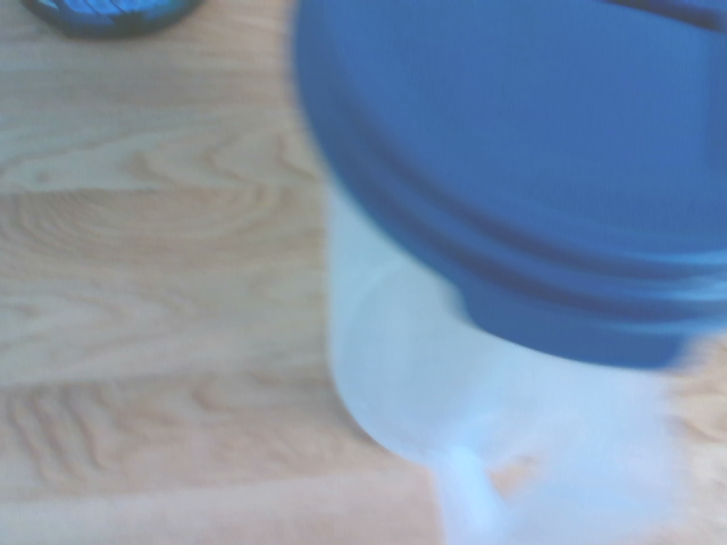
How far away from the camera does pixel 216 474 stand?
11.54 inches

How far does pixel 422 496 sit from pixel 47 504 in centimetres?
15.4

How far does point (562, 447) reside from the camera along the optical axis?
0.31 metres

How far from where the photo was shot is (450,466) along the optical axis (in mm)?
298

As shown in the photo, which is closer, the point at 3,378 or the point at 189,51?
the point at 3,378

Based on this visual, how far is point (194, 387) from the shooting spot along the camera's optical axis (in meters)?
0.31

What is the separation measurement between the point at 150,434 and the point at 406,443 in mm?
110

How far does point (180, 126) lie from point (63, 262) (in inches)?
3.73

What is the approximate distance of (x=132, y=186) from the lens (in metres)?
0.35

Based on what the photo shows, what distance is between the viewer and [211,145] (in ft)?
1.21

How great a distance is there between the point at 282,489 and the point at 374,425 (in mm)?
47

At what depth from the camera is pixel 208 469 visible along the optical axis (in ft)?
0.96

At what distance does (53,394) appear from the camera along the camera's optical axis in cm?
30.5

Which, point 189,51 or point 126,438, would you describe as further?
point 189,51

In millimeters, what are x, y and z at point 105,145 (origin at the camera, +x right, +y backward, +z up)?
(-136, -364, 63)

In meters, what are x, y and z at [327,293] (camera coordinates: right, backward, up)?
(-0.018, -0.333, -0.013)
